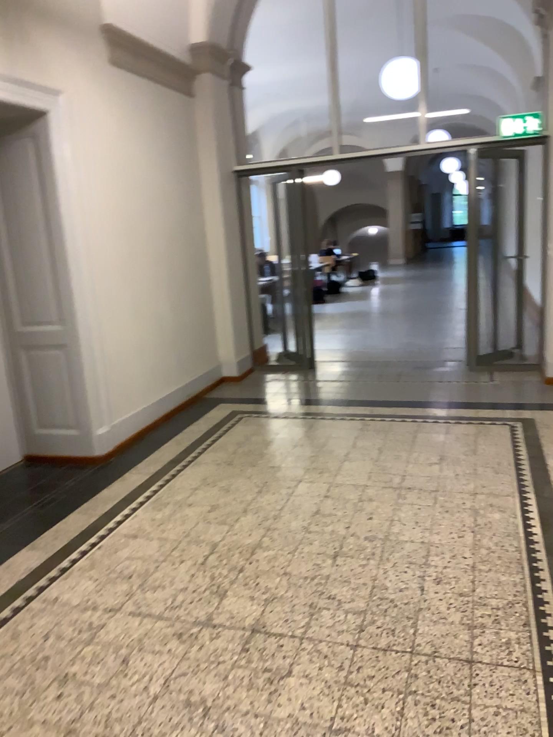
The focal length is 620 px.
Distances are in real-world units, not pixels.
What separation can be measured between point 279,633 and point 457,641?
655mm

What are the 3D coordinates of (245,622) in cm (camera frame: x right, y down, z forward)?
(-12, 103, 243)

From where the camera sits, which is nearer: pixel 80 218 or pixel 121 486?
pixel 121 486

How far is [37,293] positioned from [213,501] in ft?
6.43

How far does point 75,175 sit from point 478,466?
3.24m

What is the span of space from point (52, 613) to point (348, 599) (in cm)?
124

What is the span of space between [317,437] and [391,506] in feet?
4.04

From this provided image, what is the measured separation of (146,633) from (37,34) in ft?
11.4

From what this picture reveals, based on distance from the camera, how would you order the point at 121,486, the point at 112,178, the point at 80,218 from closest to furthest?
the point at 121,486 → the point at 80,218 → the point at 112,178

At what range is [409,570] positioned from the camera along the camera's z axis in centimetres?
271

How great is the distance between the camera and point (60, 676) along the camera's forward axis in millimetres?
2193

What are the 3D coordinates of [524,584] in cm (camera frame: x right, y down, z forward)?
(103, 92, 254)

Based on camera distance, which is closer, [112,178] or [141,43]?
[112,178]

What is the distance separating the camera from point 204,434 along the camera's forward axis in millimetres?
4750

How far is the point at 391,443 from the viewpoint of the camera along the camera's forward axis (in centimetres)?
430

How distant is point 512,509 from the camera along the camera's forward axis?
3.20m

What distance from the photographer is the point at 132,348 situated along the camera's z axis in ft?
15.8

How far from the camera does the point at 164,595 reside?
2643 mm

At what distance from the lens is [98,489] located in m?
3.87

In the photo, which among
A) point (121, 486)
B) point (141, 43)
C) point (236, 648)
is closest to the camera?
point (236, 648)

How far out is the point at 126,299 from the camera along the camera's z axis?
15.5ft

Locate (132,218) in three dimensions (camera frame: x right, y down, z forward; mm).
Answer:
(-1114, -1106, 4801)

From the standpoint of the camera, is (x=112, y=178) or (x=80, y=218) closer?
(x=80, y=218)
